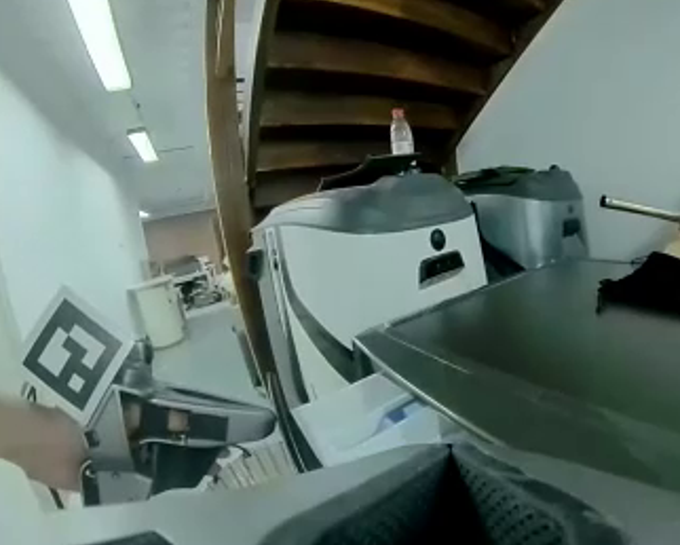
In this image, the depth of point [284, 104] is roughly 140cm.
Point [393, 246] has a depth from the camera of 69cm.
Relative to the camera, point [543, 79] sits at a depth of 122cm.
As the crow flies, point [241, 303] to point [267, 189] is 61cm.
